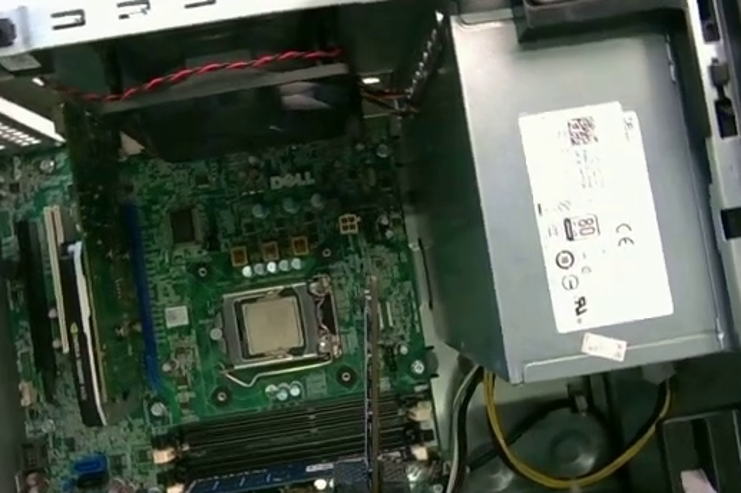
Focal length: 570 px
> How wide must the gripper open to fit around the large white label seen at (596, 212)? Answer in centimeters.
4.2 cm
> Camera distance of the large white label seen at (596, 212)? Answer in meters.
0.201 m
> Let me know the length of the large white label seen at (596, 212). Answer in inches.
3.1 in
